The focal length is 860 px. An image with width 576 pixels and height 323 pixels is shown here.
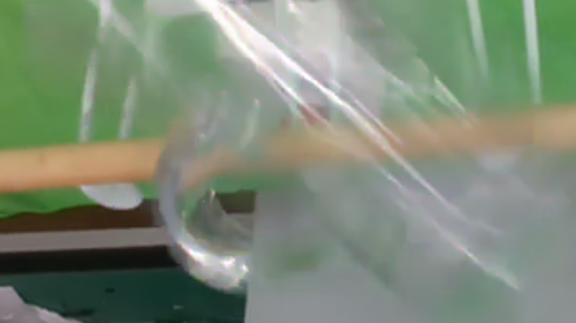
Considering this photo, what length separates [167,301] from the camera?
1031mm

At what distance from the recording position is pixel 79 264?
1.00 meters

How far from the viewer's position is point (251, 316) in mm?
743

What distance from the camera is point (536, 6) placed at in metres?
0.45

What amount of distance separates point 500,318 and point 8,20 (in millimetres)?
420

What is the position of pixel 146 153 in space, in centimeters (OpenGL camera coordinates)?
(-4.2, 0.2, -26.9)

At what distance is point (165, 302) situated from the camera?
1.04 m

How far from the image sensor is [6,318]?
43.52 inches

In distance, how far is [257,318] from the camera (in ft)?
2.43

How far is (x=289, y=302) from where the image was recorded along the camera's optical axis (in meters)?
0.74

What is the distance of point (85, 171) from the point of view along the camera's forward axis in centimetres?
27.5

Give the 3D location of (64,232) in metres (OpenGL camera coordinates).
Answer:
(-0.254, -0.082, -1.023)

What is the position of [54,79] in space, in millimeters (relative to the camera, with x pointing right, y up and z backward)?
(-139, 49, -545)
